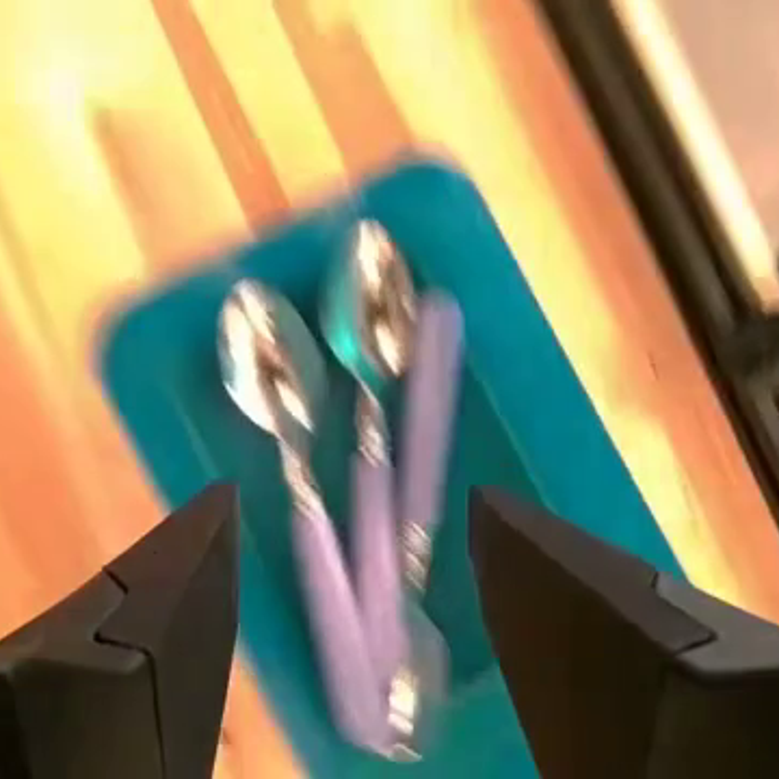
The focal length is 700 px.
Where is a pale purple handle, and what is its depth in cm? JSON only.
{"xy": [433, 377], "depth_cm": 27.1}
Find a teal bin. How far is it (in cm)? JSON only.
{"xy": [535, 446], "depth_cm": 27.6}
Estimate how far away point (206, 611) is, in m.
0.077
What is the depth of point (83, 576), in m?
0.272
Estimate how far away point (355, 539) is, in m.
0.266
